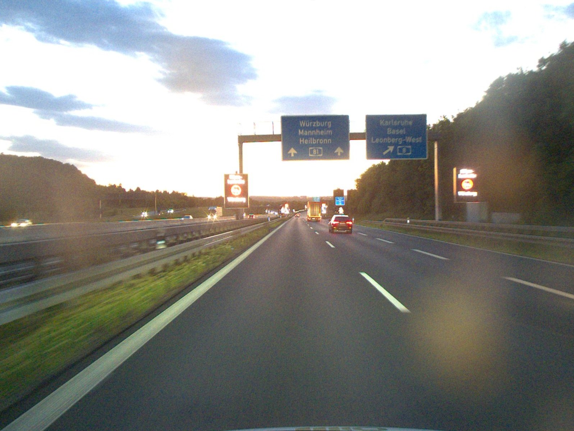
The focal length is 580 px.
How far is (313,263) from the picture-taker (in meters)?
18.7

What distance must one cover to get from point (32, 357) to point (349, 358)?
3306mm

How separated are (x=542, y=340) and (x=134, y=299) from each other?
620 cm

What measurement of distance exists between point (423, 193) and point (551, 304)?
55815 mm

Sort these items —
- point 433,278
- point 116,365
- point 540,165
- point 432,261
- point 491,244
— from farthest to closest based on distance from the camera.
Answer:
point 540,165 → point 491,244 → point 432,261 → point 433,278 → point 116,365

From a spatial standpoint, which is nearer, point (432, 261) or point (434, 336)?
point (434, 336)

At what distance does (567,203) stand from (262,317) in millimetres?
28723

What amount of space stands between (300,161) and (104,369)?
41186 millimetres

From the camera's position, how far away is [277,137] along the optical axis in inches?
1851

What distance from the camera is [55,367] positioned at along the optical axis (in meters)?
6.12

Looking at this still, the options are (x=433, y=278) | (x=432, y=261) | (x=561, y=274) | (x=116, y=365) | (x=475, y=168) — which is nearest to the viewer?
(x=116, y=365)

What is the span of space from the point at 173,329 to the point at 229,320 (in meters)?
1.07

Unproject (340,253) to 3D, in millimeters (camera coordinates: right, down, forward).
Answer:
(2207, 1466, 23814)

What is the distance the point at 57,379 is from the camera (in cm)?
588

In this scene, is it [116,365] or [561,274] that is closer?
[116,365]

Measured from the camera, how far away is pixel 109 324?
8344mm

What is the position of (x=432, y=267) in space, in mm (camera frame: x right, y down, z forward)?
(4359, 1493, 17242)

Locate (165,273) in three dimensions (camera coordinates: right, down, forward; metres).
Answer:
(-2.97, 1.34, 14.28)

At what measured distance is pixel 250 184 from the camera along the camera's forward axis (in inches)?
1673

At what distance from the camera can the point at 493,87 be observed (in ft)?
157

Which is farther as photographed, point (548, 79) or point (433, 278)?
point (548, 79)

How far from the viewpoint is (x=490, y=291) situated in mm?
11913

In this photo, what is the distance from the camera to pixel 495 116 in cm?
4893
